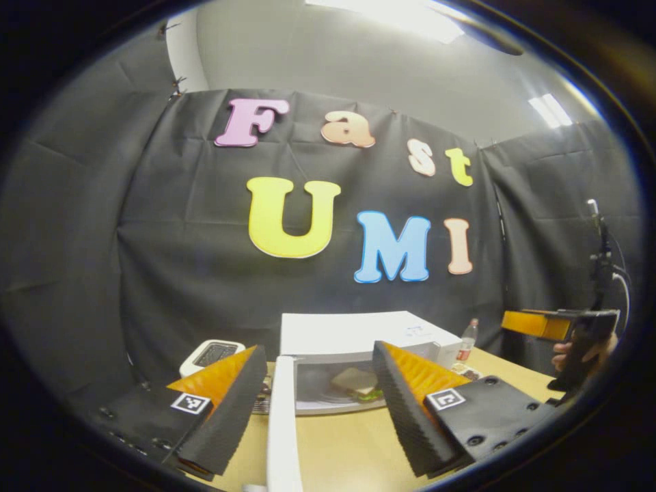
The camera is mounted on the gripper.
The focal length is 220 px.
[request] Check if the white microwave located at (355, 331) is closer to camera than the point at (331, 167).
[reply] Yes
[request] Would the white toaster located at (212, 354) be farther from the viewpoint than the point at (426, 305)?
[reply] No
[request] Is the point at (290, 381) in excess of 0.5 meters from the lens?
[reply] No
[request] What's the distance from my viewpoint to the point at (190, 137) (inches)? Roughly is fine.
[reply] It's 26 inches away.
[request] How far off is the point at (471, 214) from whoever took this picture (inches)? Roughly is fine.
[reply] Approximately 42 inches.
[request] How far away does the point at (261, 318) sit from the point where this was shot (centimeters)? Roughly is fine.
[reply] Depth: 70 centimeters.
